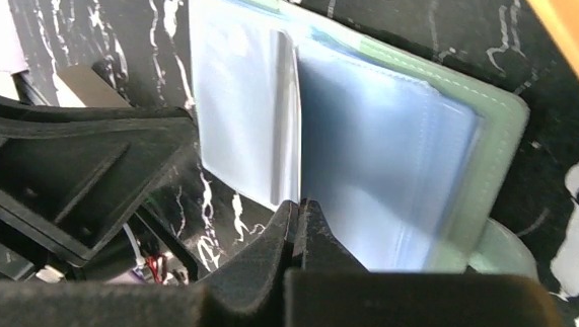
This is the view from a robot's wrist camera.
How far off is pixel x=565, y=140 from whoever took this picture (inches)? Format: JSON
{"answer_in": 4.3}
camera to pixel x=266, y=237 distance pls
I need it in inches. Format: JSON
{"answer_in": 4.2}
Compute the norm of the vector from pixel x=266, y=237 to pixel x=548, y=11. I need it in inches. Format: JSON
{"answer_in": 3.0}
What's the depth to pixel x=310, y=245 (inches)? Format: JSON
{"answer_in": 3.9}
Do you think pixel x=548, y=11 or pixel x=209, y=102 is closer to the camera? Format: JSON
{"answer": "pixel x=548, y=11"}
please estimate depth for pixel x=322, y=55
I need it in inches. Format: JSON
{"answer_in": 6.2}
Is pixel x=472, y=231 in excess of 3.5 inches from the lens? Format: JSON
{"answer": true}
